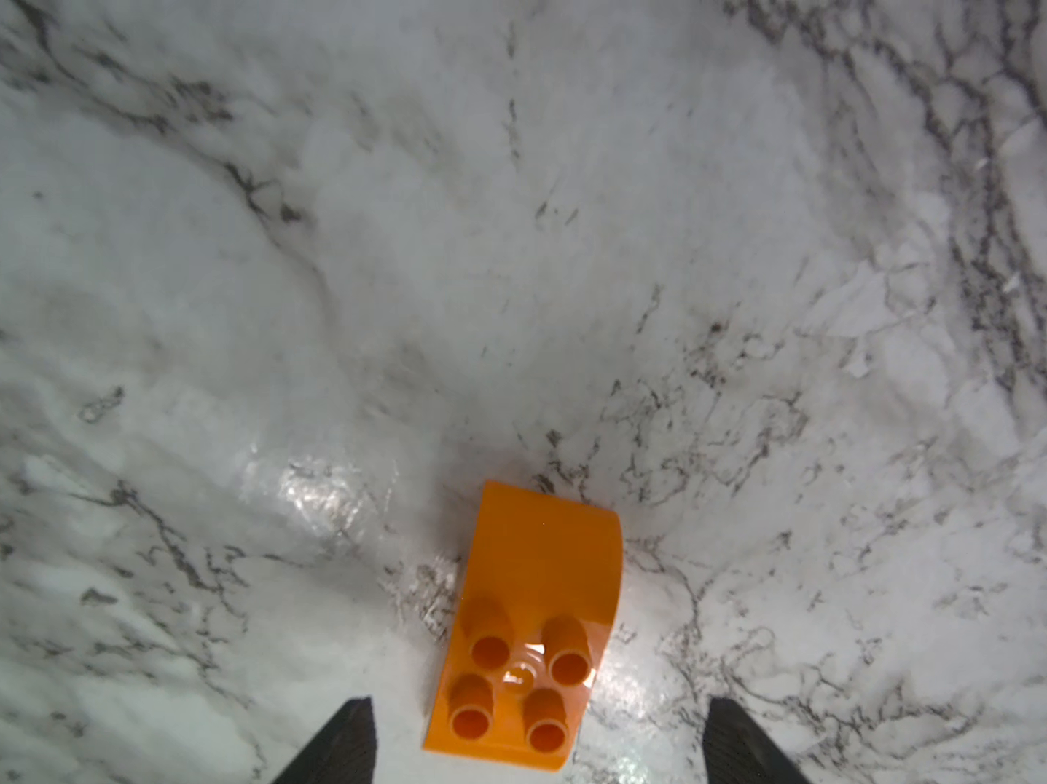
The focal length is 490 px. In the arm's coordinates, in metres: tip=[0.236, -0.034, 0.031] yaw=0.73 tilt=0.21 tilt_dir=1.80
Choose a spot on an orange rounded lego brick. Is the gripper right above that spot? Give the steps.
Orange rounded lego brick: pixel (524, 629)
Where the gripper would land: (530, 712)
Error right in the picture ≈ 0.000 m
Error up in the picture ≈ 0.016 m
Picture right, in the arm's axes = (cos(yaw), sin(yaw)) = (cos(0.73), sin(0.73)) = (0.745, 0.667)
Picture up, in the arm's axes = (-sin(yaw), cos(yaw)) = (-0.667, 0.745)
Move = error right · picture right + error up · picture up = 0.000 · (0.745, 0.667) + 0.016 · (-0.667, 0.745) = (-0.011, 0.012) m
Goal = tip + move = (0.236, -0.034) + (-0.011, 0.012) = (0.225, -0.022) m
Length of the move = √((-0.011)² + 0.012²) = 0.016 m
Lined up (within 0.02 m)? 0.016 < 0.02, so yes
